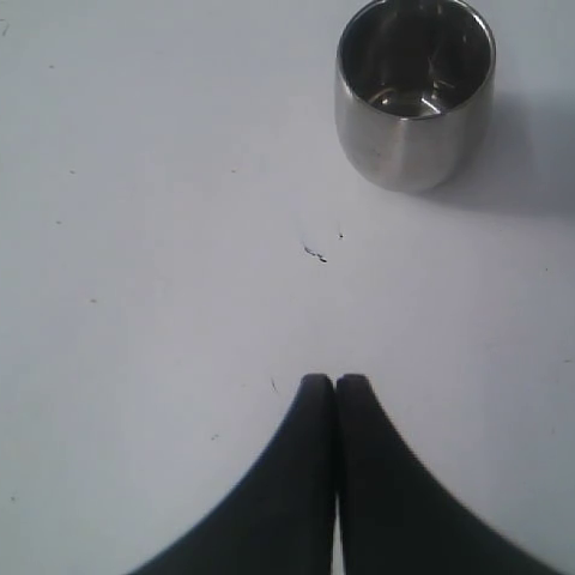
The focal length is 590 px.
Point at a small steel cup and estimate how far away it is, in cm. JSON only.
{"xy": [416, 59], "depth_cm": 29.8}
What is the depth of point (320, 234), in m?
0.314
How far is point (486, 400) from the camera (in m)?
0.272
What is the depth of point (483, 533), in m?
0.067
